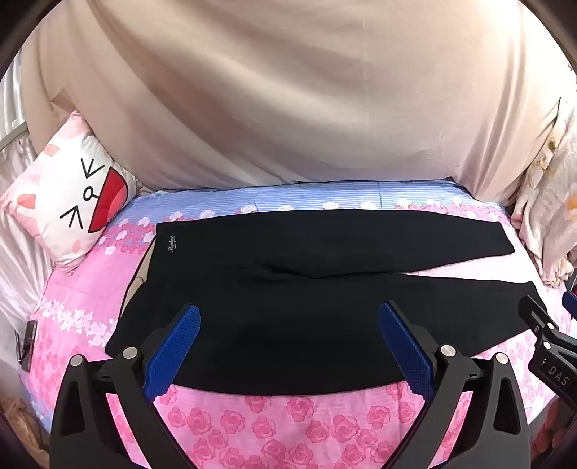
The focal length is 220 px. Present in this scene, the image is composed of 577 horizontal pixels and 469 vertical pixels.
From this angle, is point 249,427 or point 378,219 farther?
point 378,219

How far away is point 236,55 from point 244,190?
37.9 cm

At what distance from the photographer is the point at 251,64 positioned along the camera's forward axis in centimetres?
29.4

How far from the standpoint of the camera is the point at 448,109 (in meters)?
0.332

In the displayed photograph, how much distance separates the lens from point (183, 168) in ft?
1.758

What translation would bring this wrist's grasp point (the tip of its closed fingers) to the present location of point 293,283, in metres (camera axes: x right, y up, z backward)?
(0.005, -0.035, -0.261)

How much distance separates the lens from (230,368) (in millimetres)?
294

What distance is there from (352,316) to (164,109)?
1.886 feet

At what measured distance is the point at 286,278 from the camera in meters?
0.395

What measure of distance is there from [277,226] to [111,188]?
0.520 meters

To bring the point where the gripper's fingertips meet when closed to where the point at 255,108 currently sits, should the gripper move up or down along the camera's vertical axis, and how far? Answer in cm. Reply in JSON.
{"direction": "up", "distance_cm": 29.1}

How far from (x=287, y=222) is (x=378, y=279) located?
0.761ft

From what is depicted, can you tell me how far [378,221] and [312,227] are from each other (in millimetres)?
156

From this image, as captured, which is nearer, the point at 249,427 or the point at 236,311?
the point at 249,427

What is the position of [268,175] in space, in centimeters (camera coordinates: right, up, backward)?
(-5.8, 18.0, -56.8)

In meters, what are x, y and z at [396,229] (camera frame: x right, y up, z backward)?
(0.243, 0.034, -0.471)

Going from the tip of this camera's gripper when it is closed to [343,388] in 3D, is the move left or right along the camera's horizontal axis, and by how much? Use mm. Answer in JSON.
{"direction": "right", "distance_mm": 76}

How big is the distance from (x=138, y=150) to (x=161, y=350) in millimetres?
632

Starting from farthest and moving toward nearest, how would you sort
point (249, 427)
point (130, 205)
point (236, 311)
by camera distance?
point (130, 205)
point (236, 311)
point (249, 427)

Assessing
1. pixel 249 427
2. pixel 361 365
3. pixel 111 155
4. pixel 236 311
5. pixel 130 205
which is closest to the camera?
pixel 249 427

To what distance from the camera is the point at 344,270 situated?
400 mm

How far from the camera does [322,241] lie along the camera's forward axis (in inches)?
17.80

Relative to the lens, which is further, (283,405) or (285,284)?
(285,284)

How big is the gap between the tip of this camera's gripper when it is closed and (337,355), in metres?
0.229

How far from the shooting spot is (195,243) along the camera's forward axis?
1.542 ft

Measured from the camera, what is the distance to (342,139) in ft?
1.391

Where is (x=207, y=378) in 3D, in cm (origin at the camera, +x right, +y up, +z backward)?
(-12.6, -20.5, -28.2)
